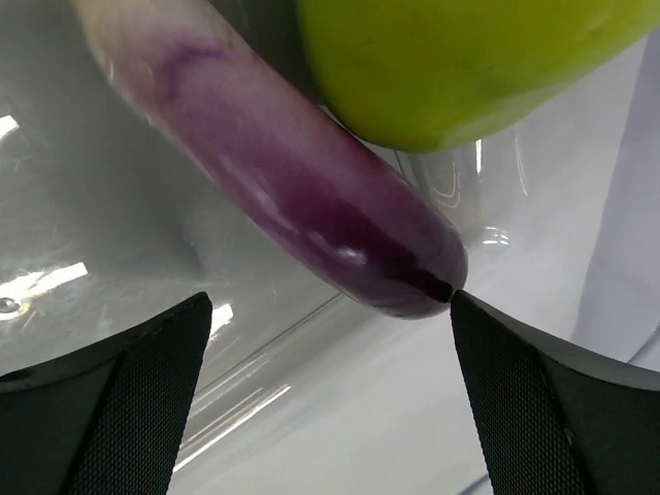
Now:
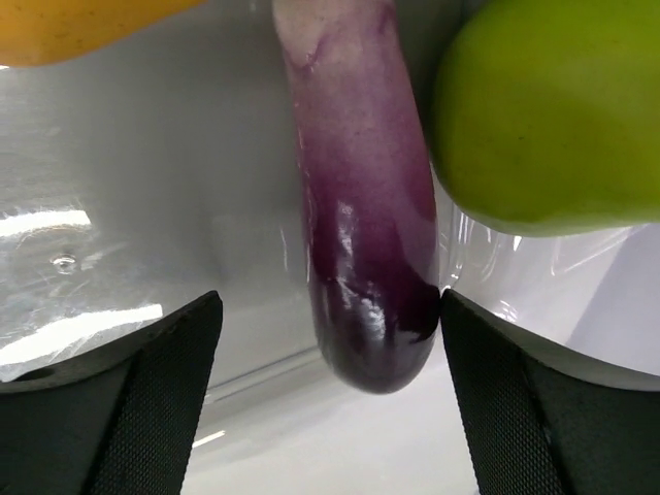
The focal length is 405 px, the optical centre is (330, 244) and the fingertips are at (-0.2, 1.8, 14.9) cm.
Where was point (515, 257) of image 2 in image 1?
[482, 179]
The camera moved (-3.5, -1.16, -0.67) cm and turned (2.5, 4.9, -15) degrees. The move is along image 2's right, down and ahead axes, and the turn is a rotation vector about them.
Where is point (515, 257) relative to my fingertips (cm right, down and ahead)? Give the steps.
In image 1: (482, 179)
Lens distortion: small
Corrected for the turn = (482, 179) rotated by (-2.5, -4.9, 15) degrees = (452, 234)
Parallax in x = 452 - 515 = -63 px
Pixels from centre = 452 - 330 = 122 px
Depth = (focal length × move right - pixels from centre × move ahead) / parallax = (405 × (-3.5) - 122 × (-0.67)) / (-63) = (-1417.5 - (-81.74)) / (-63) = -1335.76 / (-63) = 21.2 cm
Right of the camera = (x - centre x) × depth / focal length = (515 - 330) × 21.2 / 405 = 9.7 cm
Down from the camera = (y - centre y) × depth / focal length = (257 - 244) × 21.2 / 405 = 0.7 cm
From the fingertips = (right, down, depth) - fingertips = (9.7, 0.7, 21.2) - (-0.2, 1.8, 14.9) = (9.9, -1.1, 6.3) cm
Between the fingers? no
